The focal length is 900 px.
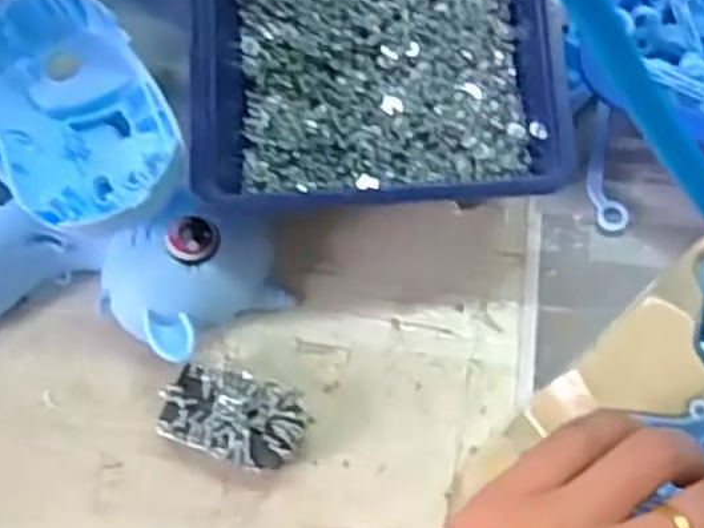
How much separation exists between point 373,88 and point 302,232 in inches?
2.75

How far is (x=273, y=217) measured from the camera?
0.367 meters

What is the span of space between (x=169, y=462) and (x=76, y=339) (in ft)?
0.208

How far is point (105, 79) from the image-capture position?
0.378m

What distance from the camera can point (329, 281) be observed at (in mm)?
375

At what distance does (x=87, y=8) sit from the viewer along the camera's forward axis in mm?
383

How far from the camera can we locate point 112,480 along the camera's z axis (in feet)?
1.190

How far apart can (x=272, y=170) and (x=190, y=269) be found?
0.050 metres

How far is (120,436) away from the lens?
368 millimetres

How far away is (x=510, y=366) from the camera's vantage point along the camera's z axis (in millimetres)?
358

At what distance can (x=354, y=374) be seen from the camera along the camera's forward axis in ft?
1.197

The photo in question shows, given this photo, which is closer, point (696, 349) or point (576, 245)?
point (696, 349)

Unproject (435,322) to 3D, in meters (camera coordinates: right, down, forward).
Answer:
(0.035, 0.024, 0.368)

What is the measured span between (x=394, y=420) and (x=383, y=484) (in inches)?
0.96

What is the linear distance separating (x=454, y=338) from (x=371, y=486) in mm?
66

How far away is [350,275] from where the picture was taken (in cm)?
37.6

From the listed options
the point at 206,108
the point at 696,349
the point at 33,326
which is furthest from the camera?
the point at 33,326

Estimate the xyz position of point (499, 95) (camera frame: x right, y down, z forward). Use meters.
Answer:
(0.061, -0.070, 0.364)

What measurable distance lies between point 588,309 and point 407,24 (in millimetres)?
144

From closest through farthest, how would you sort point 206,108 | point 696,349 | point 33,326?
point 696,349, point 206,108, point 33,326

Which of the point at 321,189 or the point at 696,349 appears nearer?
the point at 696,349

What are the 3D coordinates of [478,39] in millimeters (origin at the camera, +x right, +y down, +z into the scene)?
(54, -96, 376)
